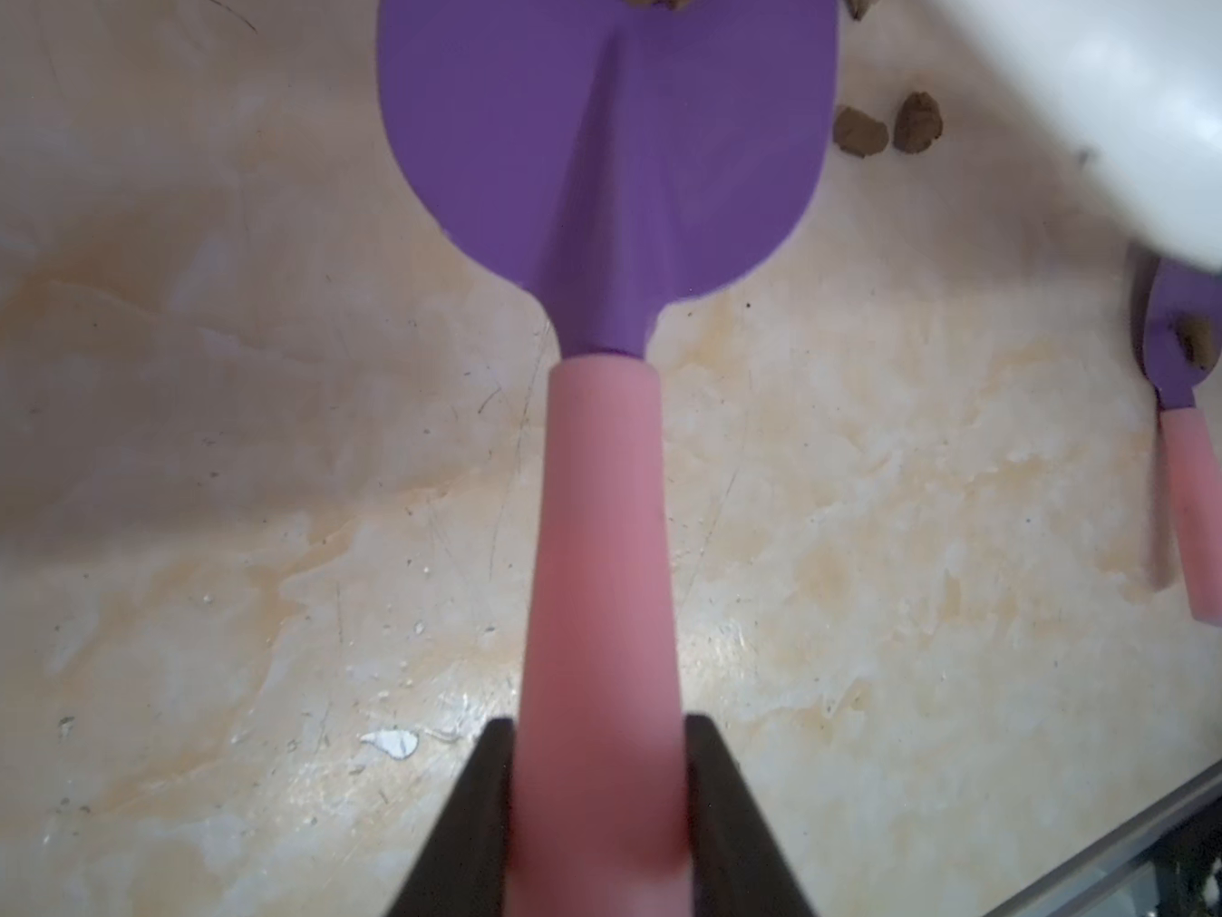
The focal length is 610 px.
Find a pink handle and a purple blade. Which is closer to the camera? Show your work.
Pink handle: pixel (1205, 517), depth ≈ 30.7 cm
Purple blade: pixel (606, 140), depth ≈ 9.4 cm
Comparison: 9.4 < 30.7
Closer to the camera: purple blade
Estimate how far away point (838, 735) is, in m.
0.25
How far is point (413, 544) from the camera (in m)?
0.20
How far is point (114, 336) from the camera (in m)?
0.17
